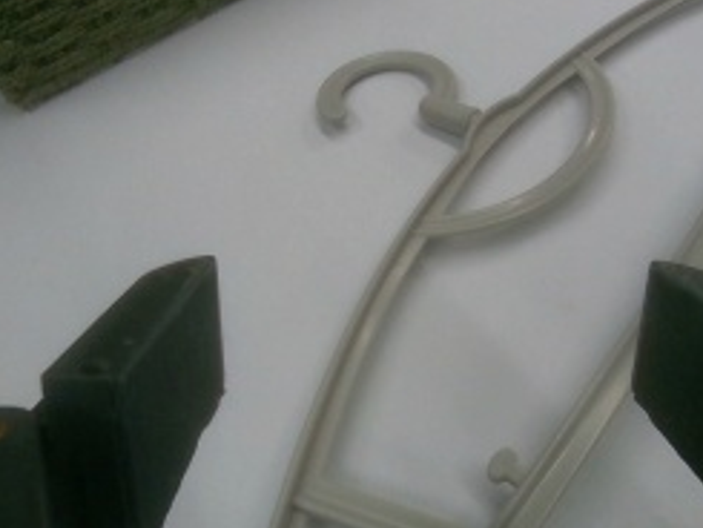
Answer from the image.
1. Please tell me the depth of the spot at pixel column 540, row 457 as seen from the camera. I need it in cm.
Roughly 18.0 cm.
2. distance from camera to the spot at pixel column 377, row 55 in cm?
Roughly 30.7 cm.
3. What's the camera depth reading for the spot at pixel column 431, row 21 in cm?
Roughly 31.9 cm.
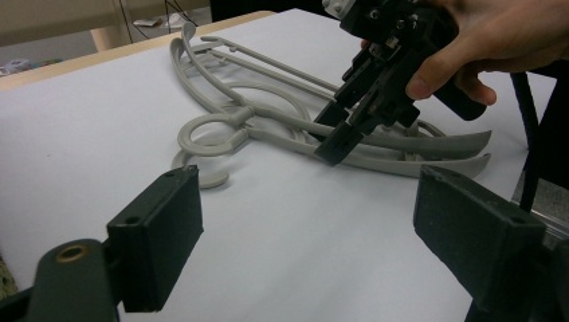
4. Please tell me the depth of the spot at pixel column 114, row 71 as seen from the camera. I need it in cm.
Roughly 39.7 cm.
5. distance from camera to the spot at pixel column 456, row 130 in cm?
Roughly 33.9 cm.
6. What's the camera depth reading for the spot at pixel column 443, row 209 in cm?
Roughly 8.6 cm.
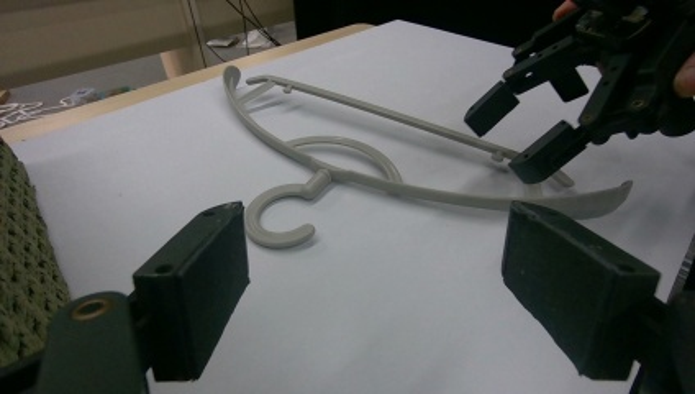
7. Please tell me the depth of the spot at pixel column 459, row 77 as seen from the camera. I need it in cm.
Roughly 47.6 cm.
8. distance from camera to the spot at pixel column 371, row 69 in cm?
Roughly 49.7 cm.
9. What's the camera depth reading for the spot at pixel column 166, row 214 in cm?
Roughly 27.5 cm.
